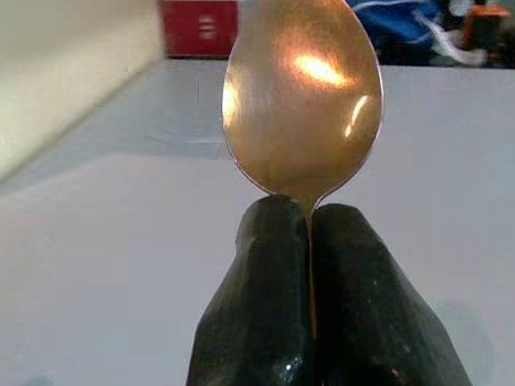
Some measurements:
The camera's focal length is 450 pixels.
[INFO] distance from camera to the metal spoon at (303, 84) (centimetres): 11
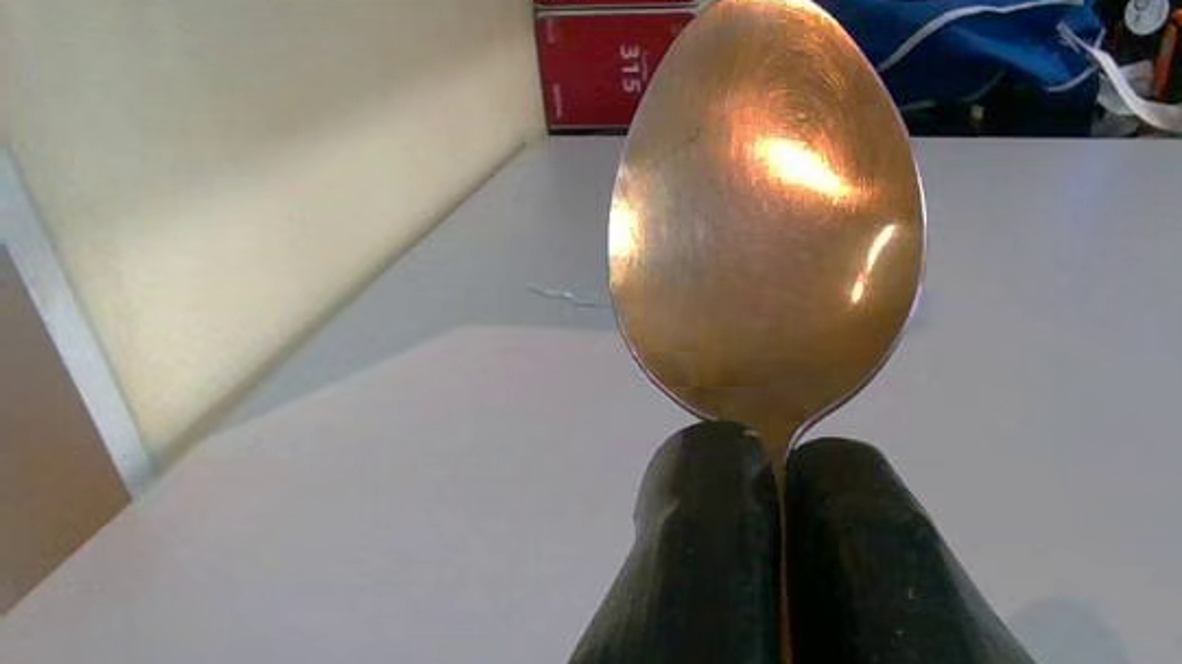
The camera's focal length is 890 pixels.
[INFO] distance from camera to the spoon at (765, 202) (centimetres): 12
